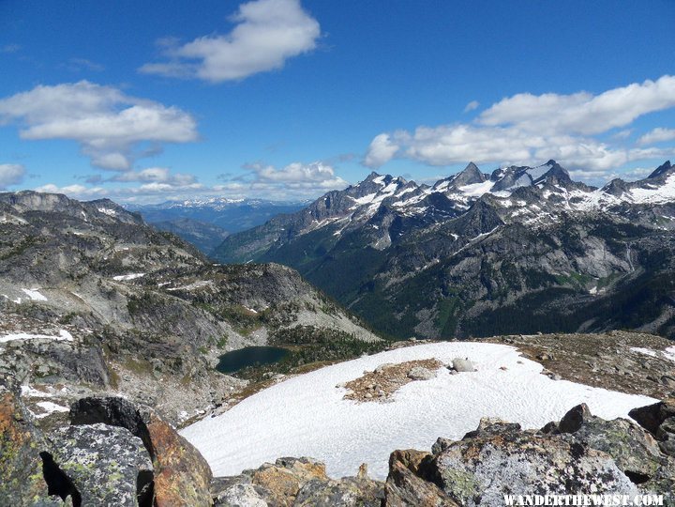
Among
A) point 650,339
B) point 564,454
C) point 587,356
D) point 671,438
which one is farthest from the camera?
point 650,339

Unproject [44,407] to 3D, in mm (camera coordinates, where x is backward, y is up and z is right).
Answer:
(-63500, -24122, -46105)

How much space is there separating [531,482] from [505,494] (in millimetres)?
854

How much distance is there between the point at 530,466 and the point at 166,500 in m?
10.6

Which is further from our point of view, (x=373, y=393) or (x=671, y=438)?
(x=373, y=393)

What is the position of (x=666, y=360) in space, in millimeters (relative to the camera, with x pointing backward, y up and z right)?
(-53438, -14092, 43517)

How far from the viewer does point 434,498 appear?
11.9m

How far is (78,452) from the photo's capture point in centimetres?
1120

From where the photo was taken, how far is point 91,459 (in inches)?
438

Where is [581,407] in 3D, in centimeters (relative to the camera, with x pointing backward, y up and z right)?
(-1789, -684, 1083)

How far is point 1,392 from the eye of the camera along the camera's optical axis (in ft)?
36.2

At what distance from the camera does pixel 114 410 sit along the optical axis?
13.6 m

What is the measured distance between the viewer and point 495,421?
72.8 feet

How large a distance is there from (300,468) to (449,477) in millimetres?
7992

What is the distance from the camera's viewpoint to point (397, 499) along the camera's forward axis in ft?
39.7

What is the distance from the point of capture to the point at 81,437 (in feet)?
38.3

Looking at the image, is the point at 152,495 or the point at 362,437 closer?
the point at 152,495

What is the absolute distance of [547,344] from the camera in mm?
54469

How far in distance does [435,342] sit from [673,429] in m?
38.8

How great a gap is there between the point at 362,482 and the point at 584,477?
7.28 metres

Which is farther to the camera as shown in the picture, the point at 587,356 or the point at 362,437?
the point at 587,356

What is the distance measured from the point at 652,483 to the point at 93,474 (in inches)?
683

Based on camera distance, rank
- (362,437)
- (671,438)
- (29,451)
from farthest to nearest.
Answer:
(362,437) → (671,438) → (29,451)
